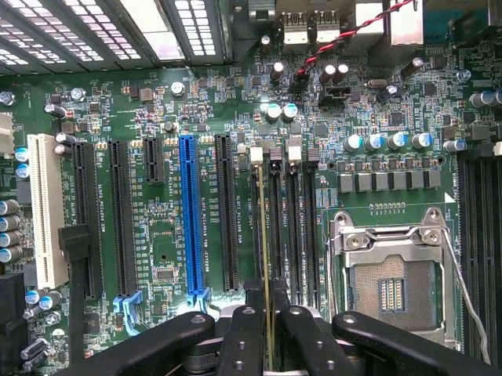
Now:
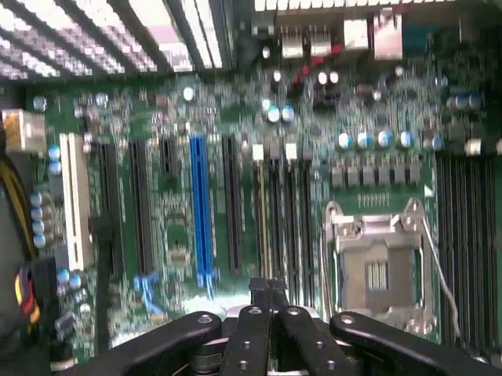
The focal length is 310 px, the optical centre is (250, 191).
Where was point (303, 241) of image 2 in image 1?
[307, 255]
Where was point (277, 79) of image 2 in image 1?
[278, 70]
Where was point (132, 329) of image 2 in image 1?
hidden
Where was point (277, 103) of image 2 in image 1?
[278, 99]
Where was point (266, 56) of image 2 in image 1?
[265, 42]
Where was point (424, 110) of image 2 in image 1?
[444, 106]
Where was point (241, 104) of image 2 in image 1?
[237, 99]
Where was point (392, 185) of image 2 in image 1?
[409, 190]
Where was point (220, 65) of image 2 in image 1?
[212, 54]
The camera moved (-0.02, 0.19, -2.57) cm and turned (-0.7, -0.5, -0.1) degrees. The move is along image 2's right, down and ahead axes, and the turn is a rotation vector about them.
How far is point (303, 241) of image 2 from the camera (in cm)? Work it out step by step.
Match in image 1: (307, 255)
Lens distortion: small
Corrected for the turn = (307, 255) rotated by (0.7, 0.5, 0.1) degrees = (310, 251)
Parallax in y = 251 - 241 = 10 px
Pixels from centre = 251 - 191 = 60 px
Depth = (focal length * move down - pixels from centre * move ahead) / parallax = (310 * 0.19 - 60 * (-2.57)) / 10 = (58.9 - (-154.2)) / 10 = 213.1 / 10 = 21.3 cm
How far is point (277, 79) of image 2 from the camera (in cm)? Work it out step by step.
Match in image 1: (278, 70)
Lens distortion: small
Corrected for the turn = (278, 70) rotated by (0.7, 0.5, 0.1) degrees = (281, 66)
Parallax in y = 66 - 79 = -13 px
Pixels from centre = 66 - 191 = -125 px
Depth = (focal length * move down - pixels from centre * move ahead) / parallax = (310 * 0.19 - (-125) * (-2.57)) / (-13) = (58.9 - 321.25) / (-13) = -262.35 / (-13) = 20.2 cm
